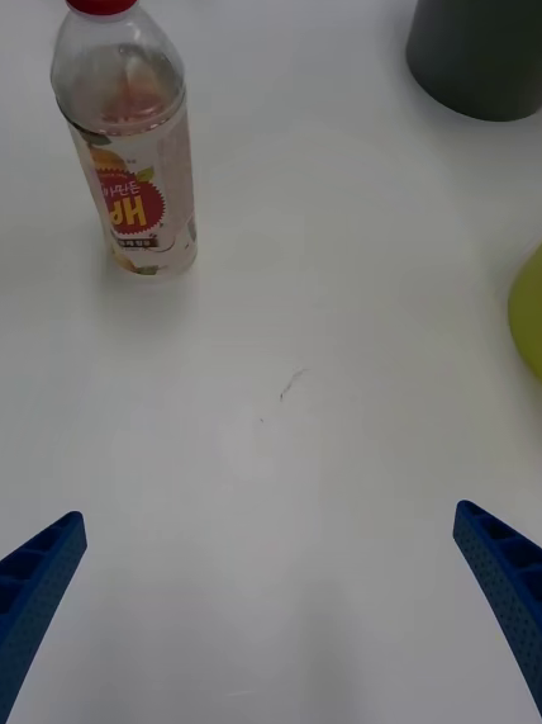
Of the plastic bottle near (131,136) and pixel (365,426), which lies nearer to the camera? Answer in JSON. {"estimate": "plastic bottle near (131,136)"}
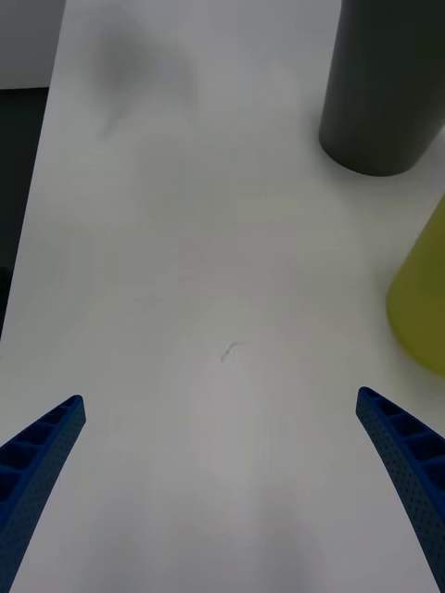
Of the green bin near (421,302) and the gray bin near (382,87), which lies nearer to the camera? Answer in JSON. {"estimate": "green bin"}
